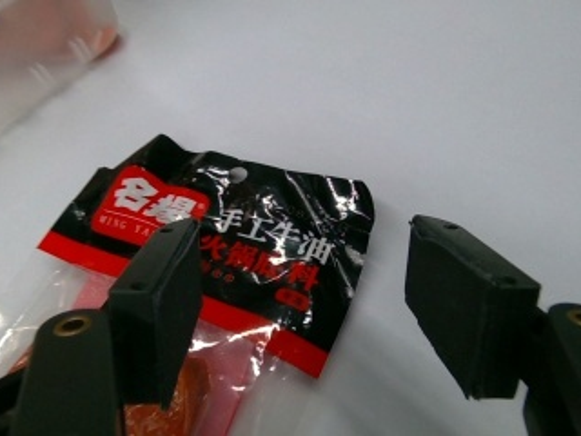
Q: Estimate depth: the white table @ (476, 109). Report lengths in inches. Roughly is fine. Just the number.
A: 7
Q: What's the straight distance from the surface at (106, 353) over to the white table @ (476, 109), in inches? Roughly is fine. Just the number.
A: 7
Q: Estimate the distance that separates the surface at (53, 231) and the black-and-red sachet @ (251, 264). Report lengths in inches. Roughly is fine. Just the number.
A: 3
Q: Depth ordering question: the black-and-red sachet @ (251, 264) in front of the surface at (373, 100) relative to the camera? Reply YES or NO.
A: YES
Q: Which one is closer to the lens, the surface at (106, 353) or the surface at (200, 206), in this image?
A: surface at (106, 353)
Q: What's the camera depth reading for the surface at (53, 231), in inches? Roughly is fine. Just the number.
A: 6
